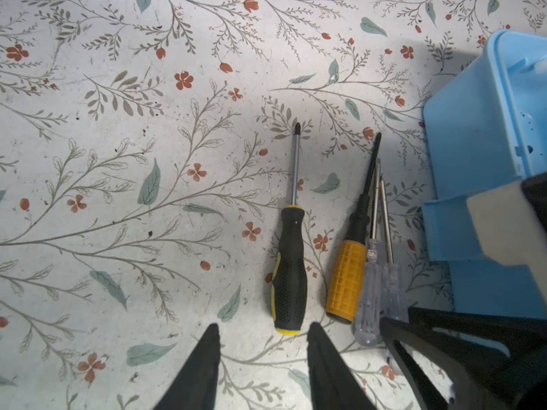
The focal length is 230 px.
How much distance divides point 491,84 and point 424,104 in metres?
0.078

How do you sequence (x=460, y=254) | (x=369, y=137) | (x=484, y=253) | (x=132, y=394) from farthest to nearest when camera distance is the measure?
(x=369, y=137) > (x=460, y=254) > (x=132, y=394) > (x=484, y=253)

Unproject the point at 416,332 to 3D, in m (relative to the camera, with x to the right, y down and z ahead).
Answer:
(0.086, 0.073, 0.144)

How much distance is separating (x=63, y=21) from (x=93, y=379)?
0.856ft

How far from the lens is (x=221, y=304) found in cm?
16.7

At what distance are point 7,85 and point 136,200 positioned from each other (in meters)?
0.130

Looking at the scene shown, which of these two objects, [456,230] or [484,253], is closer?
[484,253]

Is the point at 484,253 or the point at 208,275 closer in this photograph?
the point at 484,253

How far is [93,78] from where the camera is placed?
182 millimetres

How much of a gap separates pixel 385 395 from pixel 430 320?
0.214 feet

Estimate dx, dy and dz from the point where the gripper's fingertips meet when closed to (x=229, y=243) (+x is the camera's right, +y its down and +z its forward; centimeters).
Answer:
(-3.0, -2.3, 8.3)

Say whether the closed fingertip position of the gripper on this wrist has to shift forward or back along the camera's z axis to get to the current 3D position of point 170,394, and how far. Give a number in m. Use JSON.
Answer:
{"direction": "back", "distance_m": 0.034}

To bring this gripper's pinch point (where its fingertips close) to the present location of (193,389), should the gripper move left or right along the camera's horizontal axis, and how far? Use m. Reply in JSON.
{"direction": "left", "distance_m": 0.017}

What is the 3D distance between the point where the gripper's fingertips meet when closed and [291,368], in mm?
97

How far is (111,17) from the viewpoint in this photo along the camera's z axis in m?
0.196

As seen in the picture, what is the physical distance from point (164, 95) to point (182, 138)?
0.132 feet

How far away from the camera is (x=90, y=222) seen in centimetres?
16.0

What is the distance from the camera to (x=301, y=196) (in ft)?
0.647

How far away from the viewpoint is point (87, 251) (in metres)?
0.156

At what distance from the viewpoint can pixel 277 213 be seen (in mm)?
190

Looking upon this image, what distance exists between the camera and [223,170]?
18.8 centimetres

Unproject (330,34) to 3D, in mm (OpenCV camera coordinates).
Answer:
(57, -164, 240)

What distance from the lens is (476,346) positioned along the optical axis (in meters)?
0.120

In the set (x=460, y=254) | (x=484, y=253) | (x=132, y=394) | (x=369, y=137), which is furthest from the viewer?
(x=369, y=137)

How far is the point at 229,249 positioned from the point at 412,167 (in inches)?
7.26

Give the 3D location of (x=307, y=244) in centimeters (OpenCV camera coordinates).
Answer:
(2.7, 3.0, 19.0)

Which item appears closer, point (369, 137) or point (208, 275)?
point (208, 275)
